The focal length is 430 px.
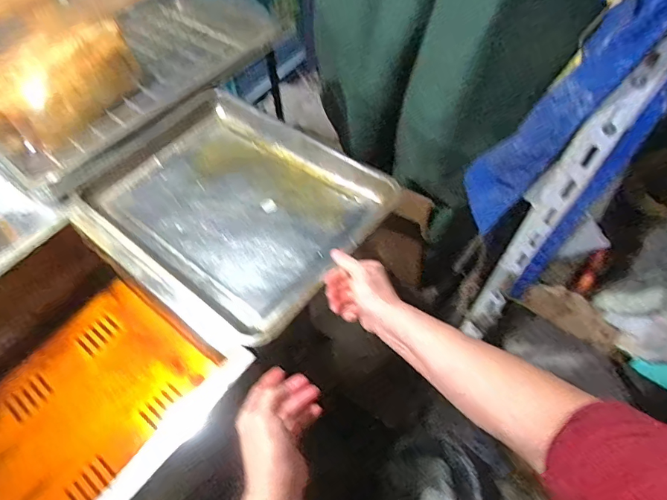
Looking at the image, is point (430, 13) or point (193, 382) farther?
point (430, 13)

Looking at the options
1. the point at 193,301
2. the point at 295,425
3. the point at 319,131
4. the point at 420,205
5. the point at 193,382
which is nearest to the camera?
the point at 295,425

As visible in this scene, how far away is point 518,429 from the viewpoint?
0.416 metres

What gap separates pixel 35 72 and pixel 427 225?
93.1 cm

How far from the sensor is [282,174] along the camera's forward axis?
2.357ft

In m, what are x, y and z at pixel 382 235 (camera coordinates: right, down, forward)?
(0.164, -0.050, 1.475)

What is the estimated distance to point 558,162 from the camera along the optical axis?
483 mm

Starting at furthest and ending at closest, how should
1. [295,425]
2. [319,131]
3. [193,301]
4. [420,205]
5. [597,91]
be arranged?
1. [319,131]
2. [420,205]
3. [193,301]
4. [295,425]
5. [597,91]

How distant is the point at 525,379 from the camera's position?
42.8cm

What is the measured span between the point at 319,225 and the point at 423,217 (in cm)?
57.0

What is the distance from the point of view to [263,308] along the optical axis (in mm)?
585

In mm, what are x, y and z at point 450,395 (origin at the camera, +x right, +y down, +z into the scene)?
(122, 153, 457)

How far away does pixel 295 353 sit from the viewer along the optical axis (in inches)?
45.22

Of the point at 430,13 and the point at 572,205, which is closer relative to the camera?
the point at 572,205

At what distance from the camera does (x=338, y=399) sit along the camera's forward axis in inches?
44.45

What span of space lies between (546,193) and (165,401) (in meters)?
0.610

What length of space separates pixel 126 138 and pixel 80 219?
0.172 m

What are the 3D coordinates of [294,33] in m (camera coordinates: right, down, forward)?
(-0.186, -1.015, 2.001)

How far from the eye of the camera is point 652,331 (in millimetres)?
576

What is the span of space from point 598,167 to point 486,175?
0.622 ft

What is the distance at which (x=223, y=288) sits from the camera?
0.600m

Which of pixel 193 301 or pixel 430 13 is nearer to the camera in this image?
pixel 193 301

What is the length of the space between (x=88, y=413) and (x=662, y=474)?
2.311 ft
